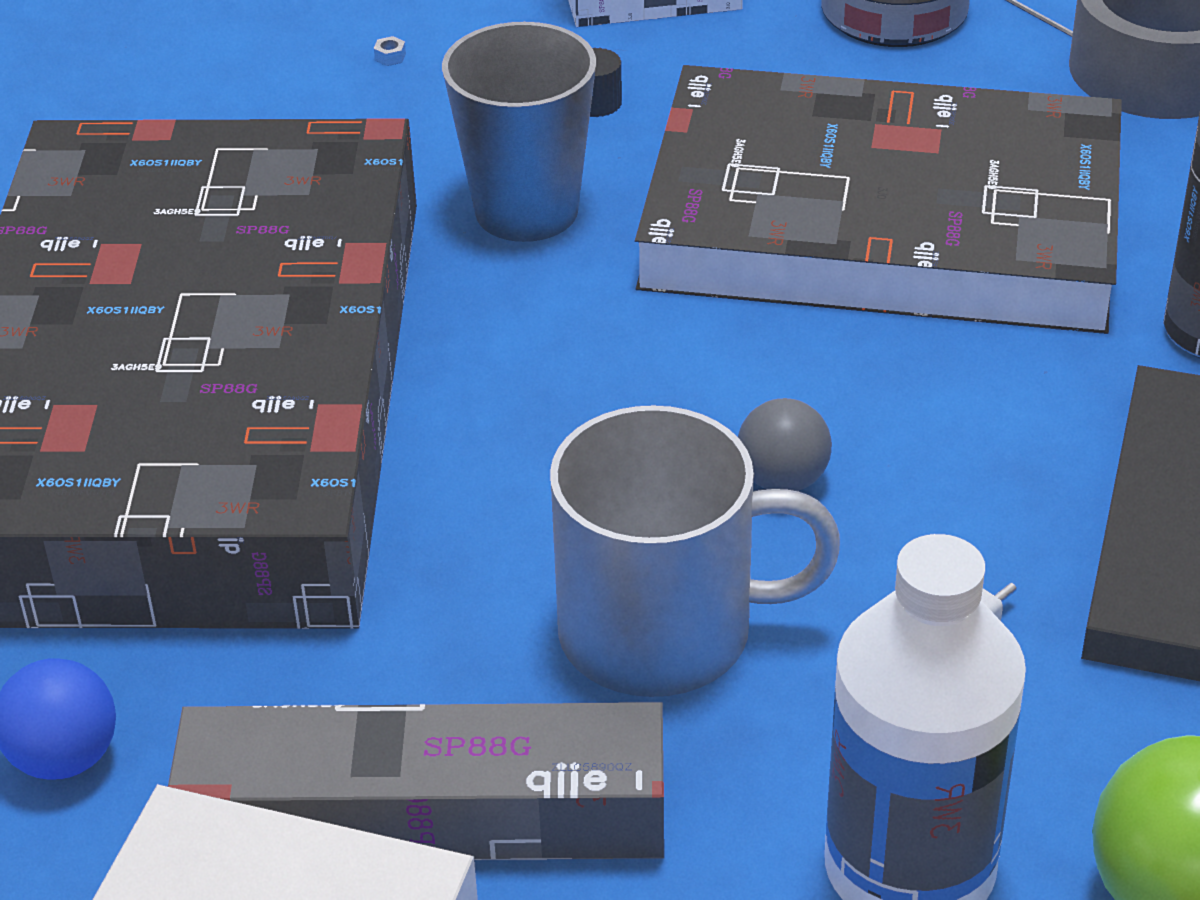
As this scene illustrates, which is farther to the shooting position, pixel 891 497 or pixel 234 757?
pixel 891 497

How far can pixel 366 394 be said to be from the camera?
1.059m

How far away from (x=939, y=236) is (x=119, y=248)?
1.307 ft

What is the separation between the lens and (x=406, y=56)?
1.366 metres

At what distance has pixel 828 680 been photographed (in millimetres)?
1002

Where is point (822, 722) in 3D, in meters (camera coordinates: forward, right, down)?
(0.985, 0.092, 0.112)

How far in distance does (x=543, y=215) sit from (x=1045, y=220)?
25.2 centimetres

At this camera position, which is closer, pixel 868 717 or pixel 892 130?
pixel 868 717

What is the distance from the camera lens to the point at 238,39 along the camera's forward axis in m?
1.383

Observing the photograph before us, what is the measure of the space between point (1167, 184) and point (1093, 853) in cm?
45.4

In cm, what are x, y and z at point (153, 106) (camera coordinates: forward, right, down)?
(133.3, -24.9, -19.2)

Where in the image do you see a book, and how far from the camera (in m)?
(886, 198), 1.201 m

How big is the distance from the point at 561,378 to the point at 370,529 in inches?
5.43

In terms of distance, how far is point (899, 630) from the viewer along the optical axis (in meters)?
0.831

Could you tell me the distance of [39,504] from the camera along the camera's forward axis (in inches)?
39.78

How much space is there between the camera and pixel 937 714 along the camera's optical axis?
83.0 cm

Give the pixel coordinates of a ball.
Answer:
[55,718]

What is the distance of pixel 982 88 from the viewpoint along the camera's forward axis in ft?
4.176

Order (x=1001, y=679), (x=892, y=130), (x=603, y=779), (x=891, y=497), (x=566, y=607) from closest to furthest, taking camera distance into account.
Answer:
1. (x=1001, y=679)
2. (x=603, y=779)
3. (x=566, y=607)
4. (x=891, y=497)
5. (x=892, y=130)
